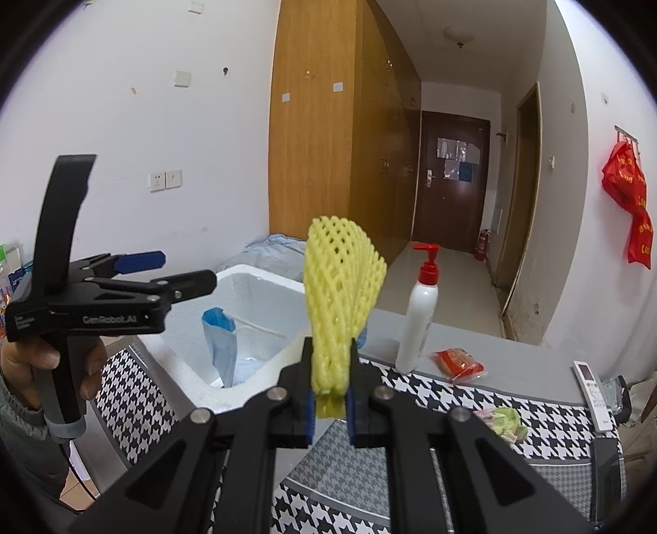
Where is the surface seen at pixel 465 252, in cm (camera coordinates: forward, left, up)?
(338.5, -205.8, 40.2)

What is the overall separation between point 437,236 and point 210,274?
12.654 feet

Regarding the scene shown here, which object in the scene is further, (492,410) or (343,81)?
(343,81)

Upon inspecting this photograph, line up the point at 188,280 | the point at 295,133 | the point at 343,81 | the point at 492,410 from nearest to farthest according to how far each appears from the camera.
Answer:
the point at 188,280 < the point at 492,410 < the point at 343,81 < the point at 295,133

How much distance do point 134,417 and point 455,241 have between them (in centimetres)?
395.9

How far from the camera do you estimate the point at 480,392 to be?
1.022 ft

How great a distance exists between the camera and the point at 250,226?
1.54 m

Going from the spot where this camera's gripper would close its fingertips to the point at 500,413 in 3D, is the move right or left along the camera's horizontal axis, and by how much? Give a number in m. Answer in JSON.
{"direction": "right", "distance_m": 0.224}

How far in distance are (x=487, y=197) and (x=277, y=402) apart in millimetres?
3893

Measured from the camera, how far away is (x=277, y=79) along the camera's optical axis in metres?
1.24

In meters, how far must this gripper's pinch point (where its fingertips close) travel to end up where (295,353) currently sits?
0.06

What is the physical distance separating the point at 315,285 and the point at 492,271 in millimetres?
3129

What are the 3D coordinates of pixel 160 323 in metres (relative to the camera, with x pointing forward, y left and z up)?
(0.108, 0.087, -0.023)

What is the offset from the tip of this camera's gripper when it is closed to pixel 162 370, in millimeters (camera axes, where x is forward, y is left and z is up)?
(21, 126, -32)

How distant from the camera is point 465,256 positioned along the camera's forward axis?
10.722ft

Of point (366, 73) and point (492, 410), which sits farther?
point (366, 73)

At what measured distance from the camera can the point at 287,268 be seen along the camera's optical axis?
51.78 inches

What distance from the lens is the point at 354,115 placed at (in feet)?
3.87

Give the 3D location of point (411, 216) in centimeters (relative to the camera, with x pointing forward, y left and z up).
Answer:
(344.6, -119.7, 91.2)

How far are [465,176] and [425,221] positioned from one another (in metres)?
0.95

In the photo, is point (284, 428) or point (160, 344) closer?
point (284, 428)

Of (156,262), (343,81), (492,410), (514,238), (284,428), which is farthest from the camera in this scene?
(514,238)

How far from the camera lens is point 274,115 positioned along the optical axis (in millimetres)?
1358

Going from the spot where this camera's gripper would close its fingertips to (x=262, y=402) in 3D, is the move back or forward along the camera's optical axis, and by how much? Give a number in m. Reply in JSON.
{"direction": "back", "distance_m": 0.056}

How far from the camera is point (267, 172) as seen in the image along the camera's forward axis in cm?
154.0

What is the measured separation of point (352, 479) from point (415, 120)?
11.730ft

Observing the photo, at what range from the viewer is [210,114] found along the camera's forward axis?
39.58 inches
